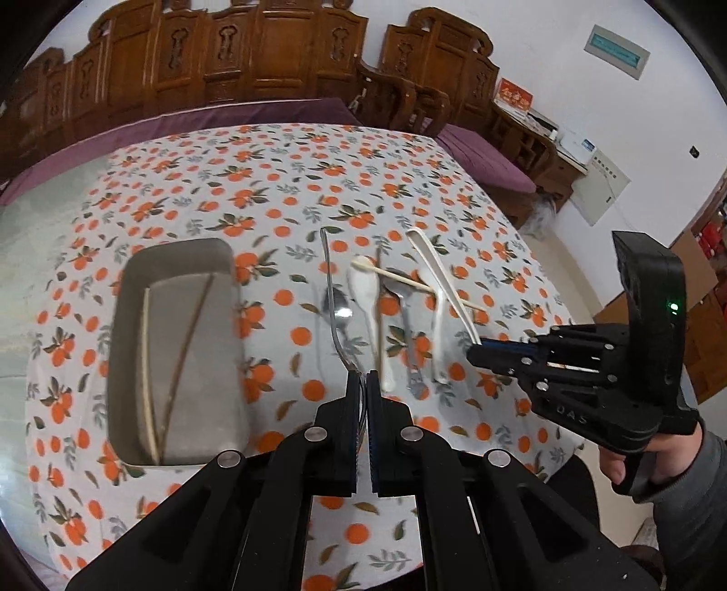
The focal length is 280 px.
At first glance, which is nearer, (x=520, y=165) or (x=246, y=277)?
(x=246, y=277)

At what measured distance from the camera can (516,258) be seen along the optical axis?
1.491 feet

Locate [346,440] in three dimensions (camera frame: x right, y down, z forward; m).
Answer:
(-0.005, 0.041, 0.081)

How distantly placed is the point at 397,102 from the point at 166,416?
3.067 ft

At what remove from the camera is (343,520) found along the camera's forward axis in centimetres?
19.0

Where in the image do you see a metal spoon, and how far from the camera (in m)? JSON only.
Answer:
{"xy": [336, 309], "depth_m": 0.301}

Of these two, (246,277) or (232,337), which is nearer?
(232,337)

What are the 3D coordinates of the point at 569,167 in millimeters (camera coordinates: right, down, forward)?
(1209, -829, 1147)

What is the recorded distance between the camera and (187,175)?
36.9 cm

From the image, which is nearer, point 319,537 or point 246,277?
point 319,537

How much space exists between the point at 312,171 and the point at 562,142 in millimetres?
1797

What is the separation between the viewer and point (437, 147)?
2.144 ft

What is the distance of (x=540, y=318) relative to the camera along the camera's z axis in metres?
0.386

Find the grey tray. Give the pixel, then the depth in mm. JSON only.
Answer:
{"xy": [176, 346], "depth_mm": 231}

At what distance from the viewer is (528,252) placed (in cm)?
48.1

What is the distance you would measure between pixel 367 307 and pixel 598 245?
176.5cm

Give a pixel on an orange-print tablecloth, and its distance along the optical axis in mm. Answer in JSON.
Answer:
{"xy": [281, 191], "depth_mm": 391}

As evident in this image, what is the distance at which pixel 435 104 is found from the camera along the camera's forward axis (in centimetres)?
69.8

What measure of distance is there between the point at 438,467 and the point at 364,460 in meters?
0.186

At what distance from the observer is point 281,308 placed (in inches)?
11.31
